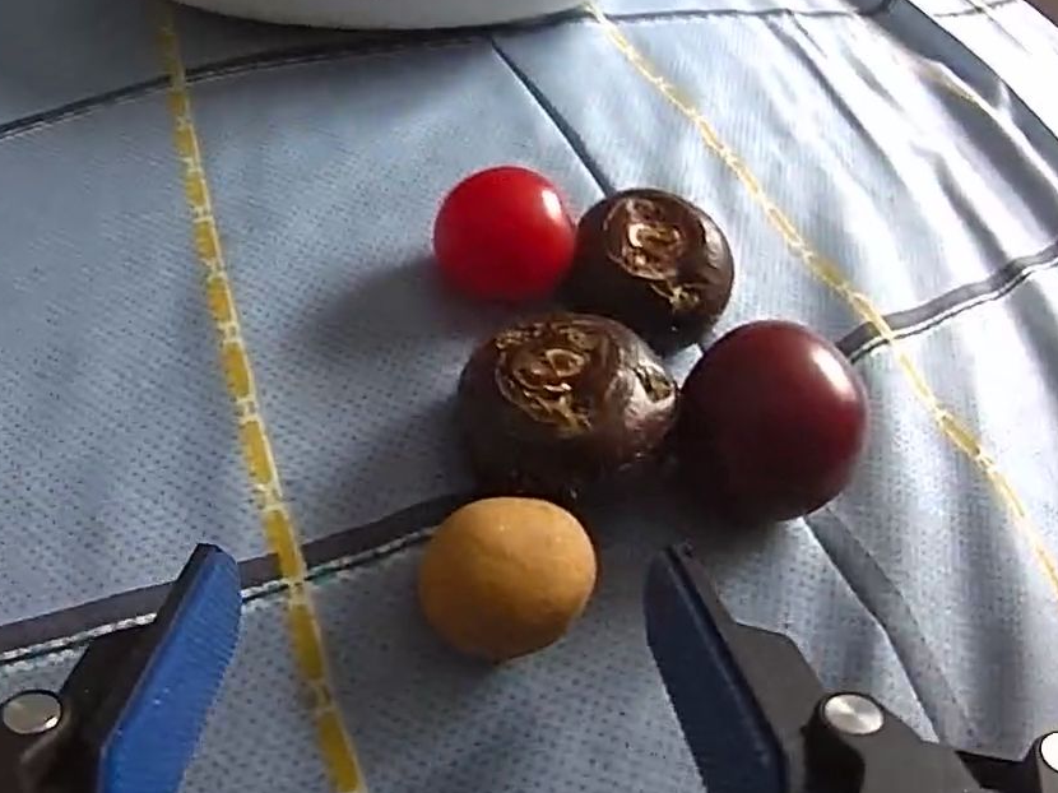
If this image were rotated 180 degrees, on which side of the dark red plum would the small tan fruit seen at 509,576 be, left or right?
Right
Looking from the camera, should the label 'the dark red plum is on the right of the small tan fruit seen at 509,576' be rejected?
No
